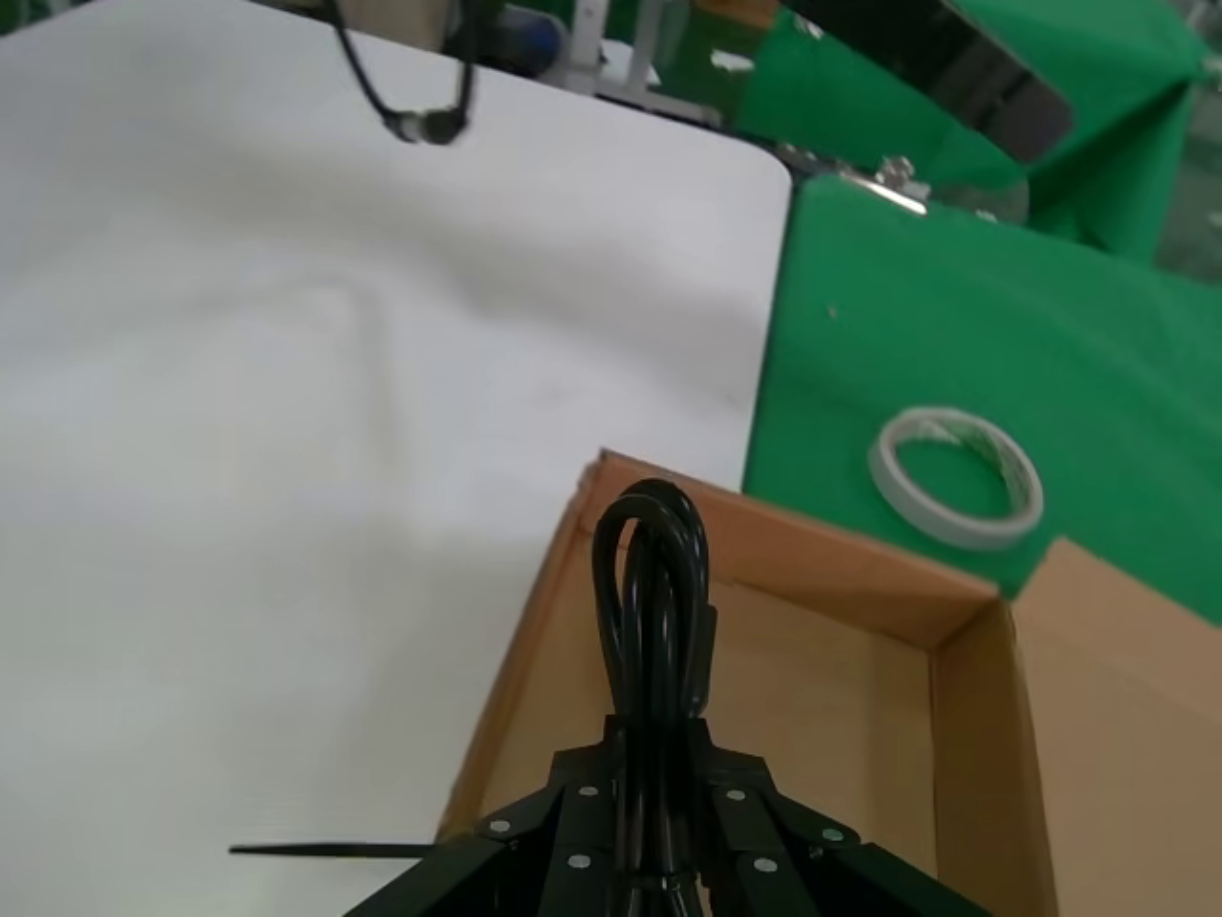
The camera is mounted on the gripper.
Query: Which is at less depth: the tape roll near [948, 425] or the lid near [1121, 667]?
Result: lid
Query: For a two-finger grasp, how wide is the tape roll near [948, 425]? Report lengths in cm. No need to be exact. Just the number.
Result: 9
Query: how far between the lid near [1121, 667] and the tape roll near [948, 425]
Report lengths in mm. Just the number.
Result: 168
